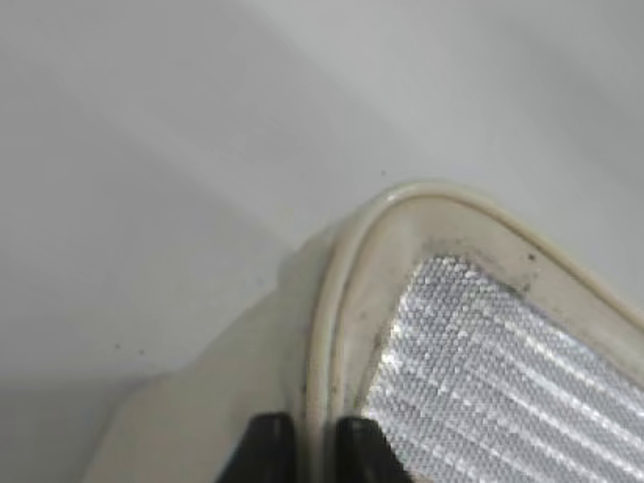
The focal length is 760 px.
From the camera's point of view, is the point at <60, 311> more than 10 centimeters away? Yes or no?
yes

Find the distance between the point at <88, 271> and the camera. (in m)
0.196 meters

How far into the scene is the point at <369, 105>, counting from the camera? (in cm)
24.5 centimeters

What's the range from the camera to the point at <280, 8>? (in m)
0.237 meters

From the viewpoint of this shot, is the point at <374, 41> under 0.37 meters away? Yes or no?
yes

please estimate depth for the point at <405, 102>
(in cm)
25.1 centimeters

